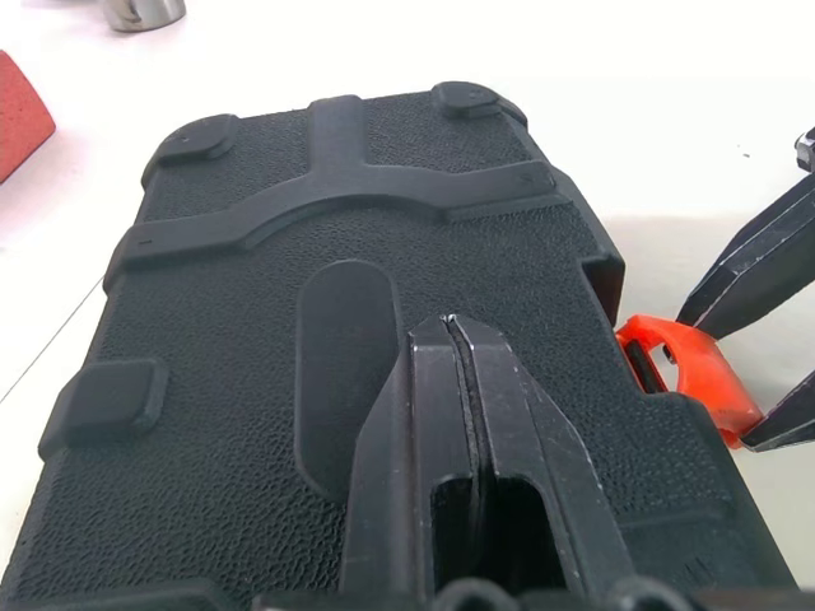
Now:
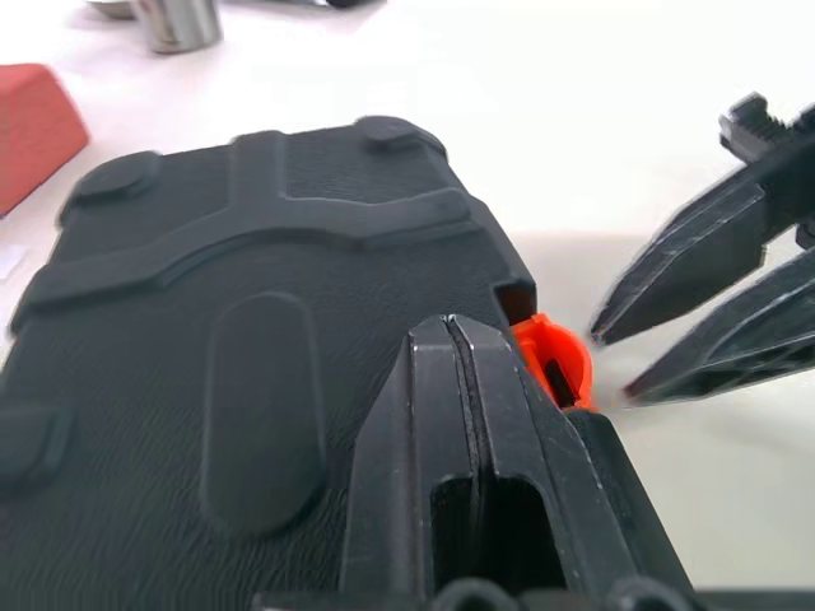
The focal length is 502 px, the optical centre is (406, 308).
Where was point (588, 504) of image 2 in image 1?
on the gripper
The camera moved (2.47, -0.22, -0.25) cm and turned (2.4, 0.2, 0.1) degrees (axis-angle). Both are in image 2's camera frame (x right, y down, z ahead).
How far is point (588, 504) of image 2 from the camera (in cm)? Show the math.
Match in image 1: it moves with the camera, so can't triangulate
Depth by eye ≈ 5.5 cm
